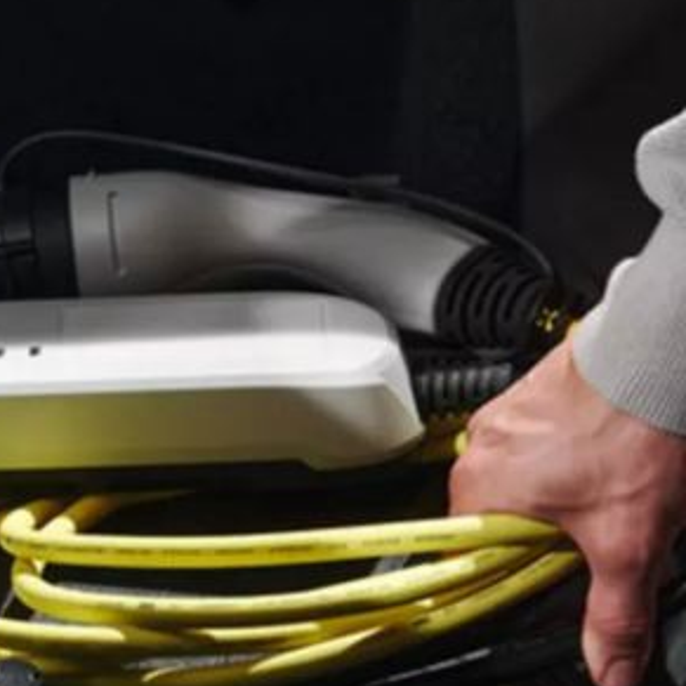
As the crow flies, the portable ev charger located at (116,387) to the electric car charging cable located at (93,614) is 0.4 ft.
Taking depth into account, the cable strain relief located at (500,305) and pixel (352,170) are 0.4 ft apart.
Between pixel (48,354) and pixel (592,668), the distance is 1.0 ft.
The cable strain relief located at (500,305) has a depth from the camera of 6.5 ft.
